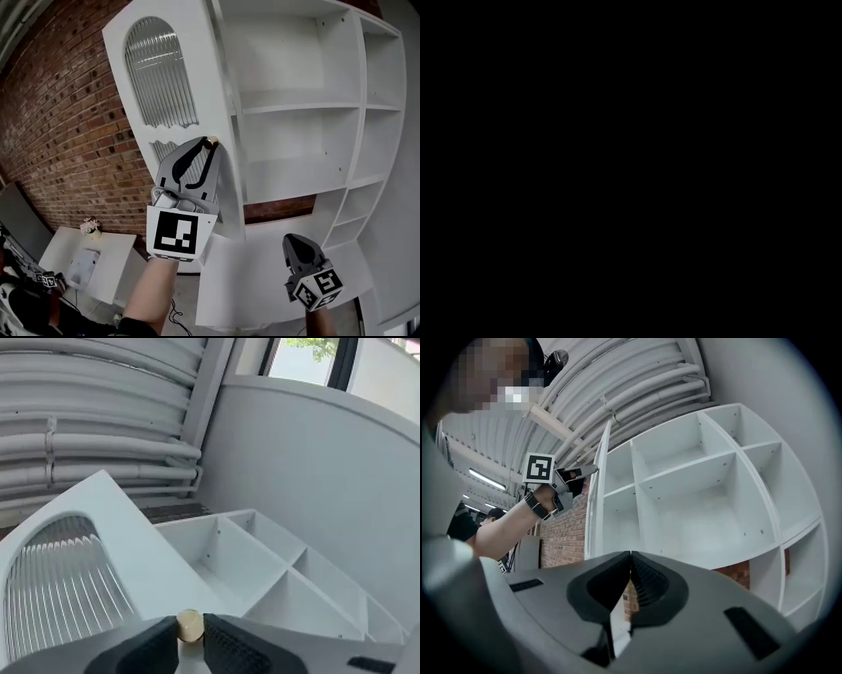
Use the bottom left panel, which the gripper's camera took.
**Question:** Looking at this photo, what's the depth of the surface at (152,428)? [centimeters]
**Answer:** 128.4

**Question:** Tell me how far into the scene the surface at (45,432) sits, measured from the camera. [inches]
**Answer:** 21.0

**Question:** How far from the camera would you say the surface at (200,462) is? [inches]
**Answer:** 60.5

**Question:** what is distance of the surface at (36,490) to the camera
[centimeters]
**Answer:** 58.5

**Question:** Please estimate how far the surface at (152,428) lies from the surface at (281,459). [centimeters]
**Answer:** 101.5

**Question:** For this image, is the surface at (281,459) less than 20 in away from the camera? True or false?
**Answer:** False

